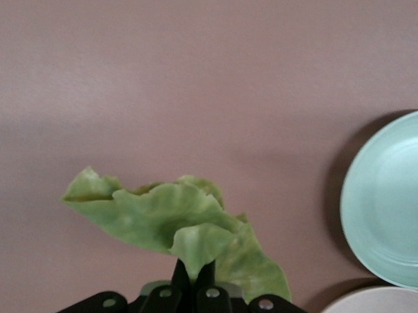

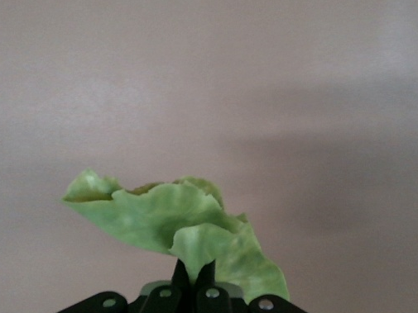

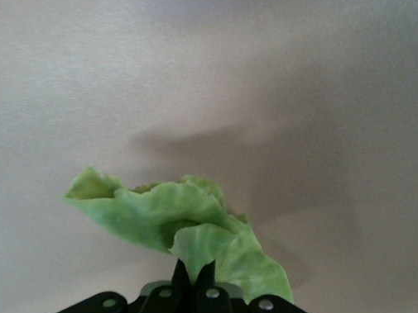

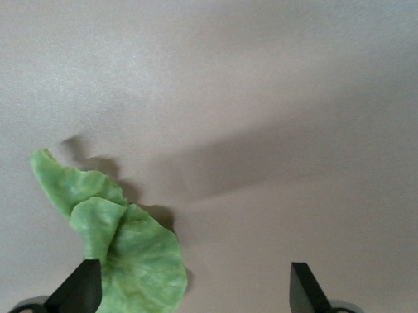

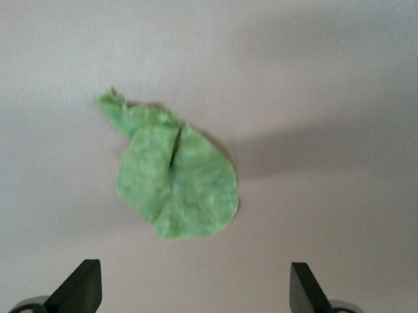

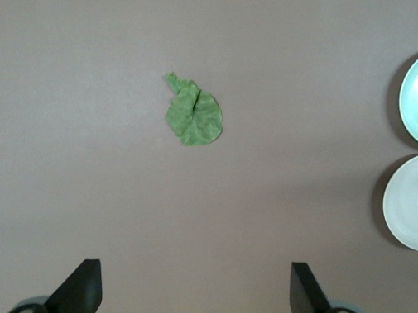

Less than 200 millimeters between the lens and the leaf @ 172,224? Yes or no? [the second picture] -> yes
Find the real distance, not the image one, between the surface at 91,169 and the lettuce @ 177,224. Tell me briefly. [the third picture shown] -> About 43 millimeters, straight-line.
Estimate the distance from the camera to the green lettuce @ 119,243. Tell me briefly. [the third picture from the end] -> 209 millimeters or so.
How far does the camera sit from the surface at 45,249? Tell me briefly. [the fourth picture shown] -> Approximately 251 millimeters.
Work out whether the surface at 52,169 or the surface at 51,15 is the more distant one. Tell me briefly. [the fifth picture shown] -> The surface at 52,169 is farther.
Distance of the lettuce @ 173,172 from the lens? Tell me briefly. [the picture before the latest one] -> About 276 millimeters.
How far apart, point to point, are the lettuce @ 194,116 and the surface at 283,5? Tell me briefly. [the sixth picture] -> Close to 265 millimeters.
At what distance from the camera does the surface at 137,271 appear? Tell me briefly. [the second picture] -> Somewhere near 386 millimeters.
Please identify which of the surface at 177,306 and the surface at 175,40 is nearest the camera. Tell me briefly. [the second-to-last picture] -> The surface at 175,40, by the look of it.
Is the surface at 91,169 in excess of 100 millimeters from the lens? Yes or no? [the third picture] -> yes
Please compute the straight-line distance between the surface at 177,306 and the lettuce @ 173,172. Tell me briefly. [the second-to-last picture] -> Best guess: 150 millimeters.
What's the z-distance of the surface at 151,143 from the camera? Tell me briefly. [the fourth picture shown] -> About 222 millimeters.
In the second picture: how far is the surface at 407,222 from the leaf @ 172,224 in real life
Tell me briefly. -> They're about 340 millimeters apart.
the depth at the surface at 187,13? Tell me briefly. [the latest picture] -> Close to 598 millimeters.
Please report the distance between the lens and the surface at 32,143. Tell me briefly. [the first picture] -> It's about 364 millimeters away.
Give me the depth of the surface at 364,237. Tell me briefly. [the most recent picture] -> I'd estimate 634 millimeters.
